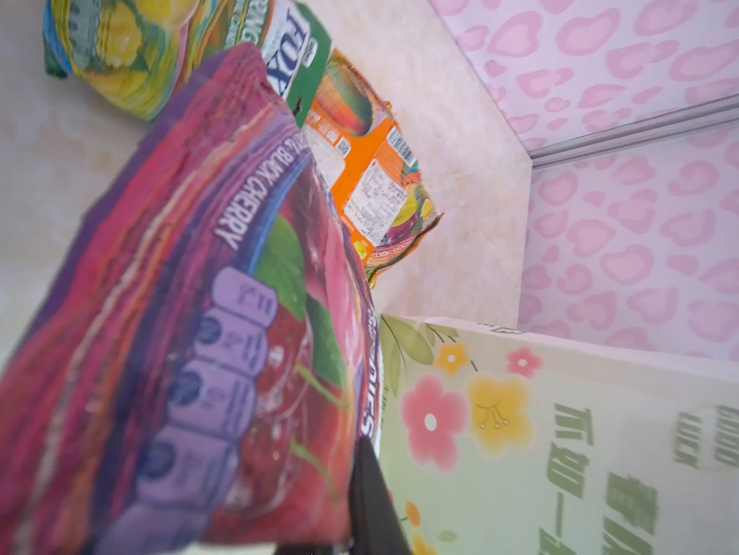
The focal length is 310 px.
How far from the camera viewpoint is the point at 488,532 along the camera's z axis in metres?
0.207

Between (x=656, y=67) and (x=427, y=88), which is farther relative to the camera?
(x=656, y=67)

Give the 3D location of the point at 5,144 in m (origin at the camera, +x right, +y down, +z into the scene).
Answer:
(-0.183, -0.063, 0.138)

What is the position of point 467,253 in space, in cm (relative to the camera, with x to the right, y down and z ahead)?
(14.7, -3.4, 49.5)

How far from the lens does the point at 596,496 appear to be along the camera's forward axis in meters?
0.174

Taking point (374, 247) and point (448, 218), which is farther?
point (448, 218)

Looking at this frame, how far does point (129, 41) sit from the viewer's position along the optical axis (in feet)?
0.502

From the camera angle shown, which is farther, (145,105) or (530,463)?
(530,463)

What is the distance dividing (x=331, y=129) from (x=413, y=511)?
29.5 centimetres

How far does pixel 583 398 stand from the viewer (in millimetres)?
198

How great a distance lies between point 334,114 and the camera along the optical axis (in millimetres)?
249

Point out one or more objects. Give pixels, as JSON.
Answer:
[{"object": "pouch", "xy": [204, 336]}]

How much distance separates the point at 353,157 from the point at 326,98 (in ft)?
0.155

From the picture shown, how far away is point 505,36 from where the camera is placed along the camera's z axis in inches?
19.38

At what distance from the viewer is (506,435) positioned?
21.4 cm

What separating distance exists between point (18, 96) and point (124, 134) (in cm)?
4.5

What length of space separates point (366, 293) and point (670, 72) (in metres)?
0.676

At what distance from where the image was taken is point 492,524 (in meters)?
0.206
